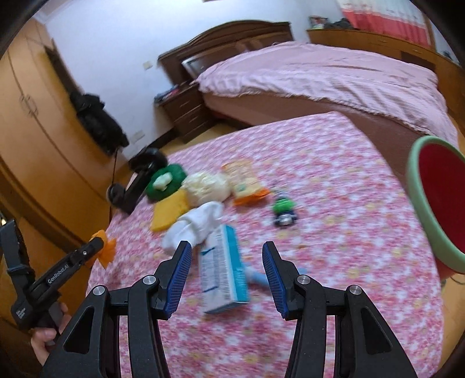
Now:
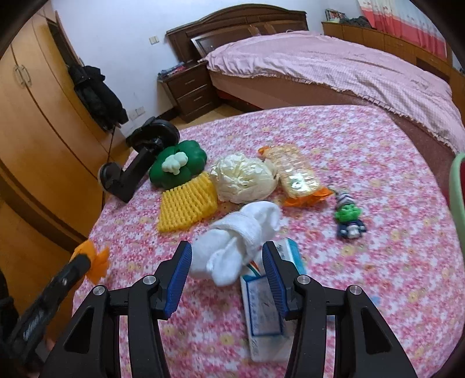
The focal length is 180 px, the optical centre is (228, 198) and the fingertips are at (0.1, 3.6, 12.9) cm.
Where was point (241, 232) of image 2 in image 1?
[192, 220]
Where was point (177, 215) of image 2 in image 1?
[164, 218]
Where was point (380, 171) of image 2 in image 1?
[323, 170]
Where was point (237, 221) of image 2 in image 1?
[191, 214]
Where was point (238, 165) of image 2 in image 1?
[200, 179]
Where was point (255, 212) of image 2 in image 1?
[204, 208]
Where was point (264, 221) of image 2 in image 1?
[209, 213]
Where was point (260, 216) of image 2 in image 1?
[207, 210]
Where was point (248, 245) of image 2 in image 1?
[197, 228]
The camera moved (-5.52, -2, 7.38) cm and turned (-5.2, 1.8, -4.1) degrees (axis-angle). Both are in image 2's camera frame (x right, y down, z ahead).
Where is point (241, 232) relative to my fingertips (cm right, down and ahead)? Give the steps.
Match in image 1: (192, 220)
Lens distortion: small
With the camera's turn undone = (192, 220) rotated by (5.2, -1.8, 4.1) degrees = (185, 201)
Shift in x = 185 - 241 = -56 px
Pixels from centre = 185 - 228 = -43 px
Depth = (focal length × move right - pixels from centre × move ahead) / shift = (180 × (-5.52) - (-43) × 7.38) / (-56) = (-993.6 - (-317.34)) / (-56) = -676.26 / (-56) = 12.1 cm
Right of the camera = (x - centre x) × depth / focal length = (241 - 228) × 12.1 / 180 = 0.9 cm
Down from the camera = (y - centre y) × depth / focal length = (232 - 198) × 12.1 / 180 = 2.3 cm
From the fingertips = (right, down, depth) - fingertips = (0.9, 2.3, 12.1) - (0.1, 3.6, 12.9) = (0.8, -1.3, -0.8) cm
If I closed now, would that point be between the fingertips? maybe
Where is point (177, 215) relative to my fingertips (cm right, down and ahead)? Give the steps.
Match in image 1: (164, 218)
Lens distortion: too large to triangulate
Depth ≈ 20.2 cm
Right of the camera ≈ -5.9 cm
Down from the camera ≈ 1.9 cm
From the fingertips = (right, down, depth) - fingertips = (-5.9, 1.9, 20.2) - (0.1, 3.6, 12.9) = (-6.0, -1.7, 7.3) cm
If I closed now, would that point be between the fingertips? no
